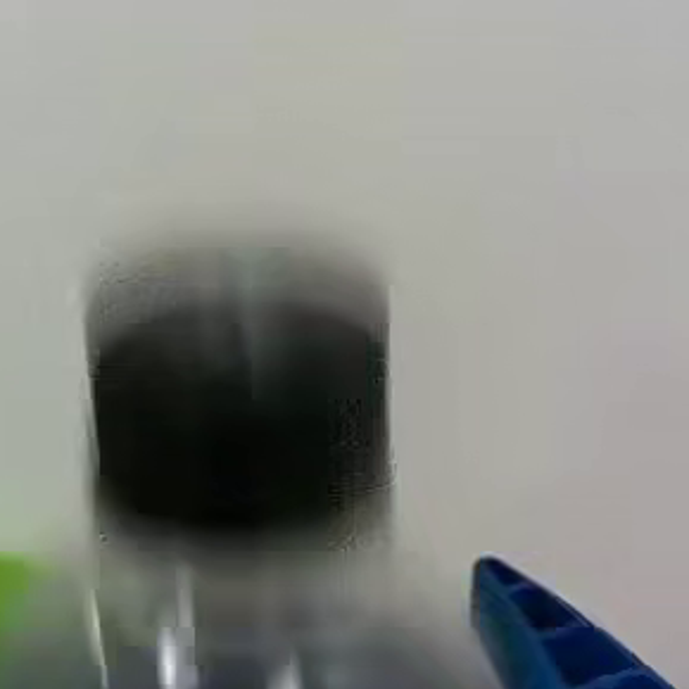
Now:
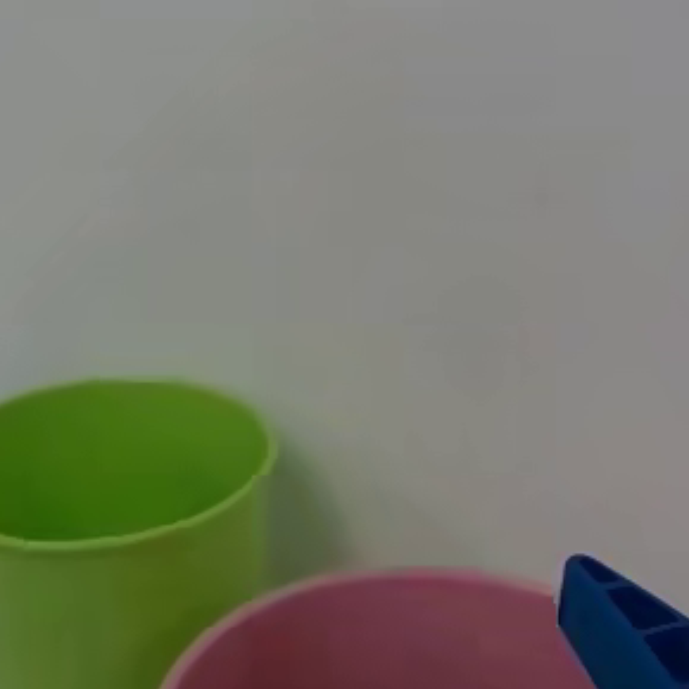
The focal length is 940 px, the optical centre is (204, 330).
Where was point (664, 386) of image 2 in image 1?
[577, 579]
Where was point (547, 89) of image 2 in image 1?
[409, 213]
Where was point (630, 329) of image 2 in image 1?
[532, 509]
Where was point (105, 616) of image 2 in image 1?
out of view
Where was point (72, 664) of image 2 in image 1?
out of view
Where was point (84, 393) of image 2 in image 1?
out of view
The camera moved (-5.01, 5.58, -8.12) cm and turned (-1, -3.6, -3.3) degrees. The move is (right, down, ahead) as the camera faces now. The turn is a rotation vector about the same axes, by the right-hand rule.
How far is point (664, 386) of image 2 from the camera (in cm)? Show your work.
In image 1: (577, 579)
Lens distortion: small
Without the rotation = (577, 579) rotated by (1, 3.6, 3.3) degrees = (630, 591)
Disparity in y = 591 − 386 = 205 px
Pixels from centre = 591 − 330 = 261 px
Depth = (focal length × move down − pixels from centre × move ahead) / disparity = (940 × 5.58 − 261 × (-8.12)) / 205 = (5245.2 − (-2119.32)) / 205 = 7364.52 / 205 = 35.9 cm
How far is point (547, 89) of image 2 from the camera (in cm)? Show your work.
In image 1: (409, 213)
Lens distortion: small
Without the rotation = (409, 213) rotated by (1, 3.6, 3.3) degrees = (479, 208)
Disparity in y = 208 − 89 = 119 px
Pixels from centre = 208 − 330 = -122 px
Depth = (focal length × move down − pixels from centre × move ahead) / disparity = (940 × 5.58 − (-122) × (-8.12)) / 119 = (5245.2 − 990.64) / 119 = 4254.56 / 119 = 35.8 cm
